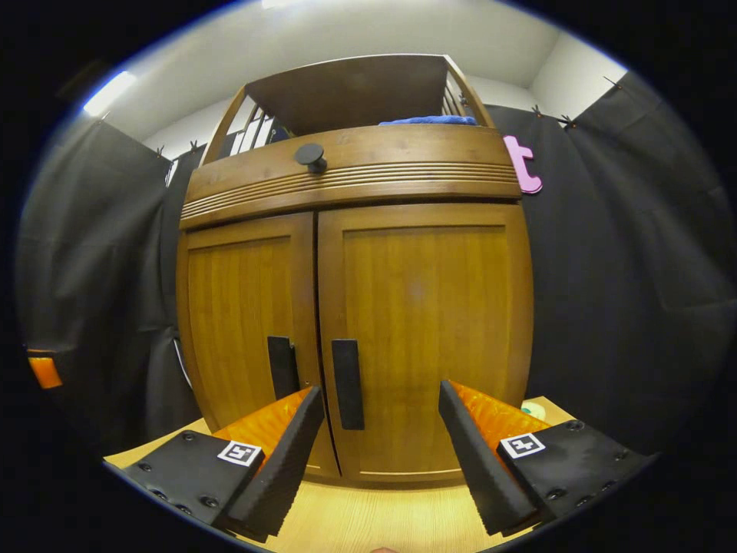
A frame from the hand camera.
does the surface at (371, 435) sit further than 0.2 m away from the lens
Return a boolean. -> true
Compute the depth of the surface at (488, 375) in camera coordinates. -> 27.3 cm
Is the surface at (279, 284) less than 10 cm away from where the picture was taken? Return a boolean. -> false
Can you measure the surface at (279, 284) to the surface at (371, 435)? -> 28.4 cm
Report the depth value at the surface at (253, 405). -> 32.1 cm
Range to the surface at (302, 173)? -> 32.8 cm
